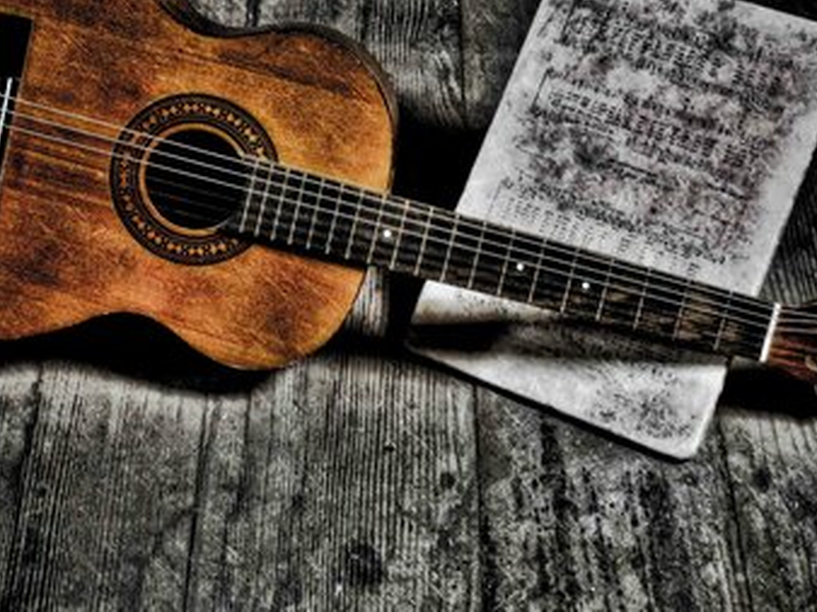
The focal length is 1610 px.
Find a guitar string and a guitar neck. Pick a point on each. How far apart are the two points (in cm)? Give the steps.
Guitar string: pixel (639, 318), depth: about 126.9 cm
Guitar neck: pixel (496, 264), depth: about 126.2 cm
Difference in the image plane: about 12.1 cm
Depth difference = 126.9 - 126.2 = 0.7 cm
Distance = sqrt(difference in the image plane^2 + depth difference^2) = sqrt(12.1^2 + 0.7^2) = 12.1 cm
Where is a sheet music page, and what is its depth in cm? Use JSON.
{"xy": [636, 182], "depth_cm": 140.3}
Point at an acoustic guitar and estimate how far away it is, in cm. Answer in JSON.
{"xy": [209, 177], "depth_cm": 126.4}
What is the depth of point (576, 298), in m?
1.265
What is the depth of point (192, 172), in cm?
126.4
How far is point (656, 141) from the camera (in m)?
1.417
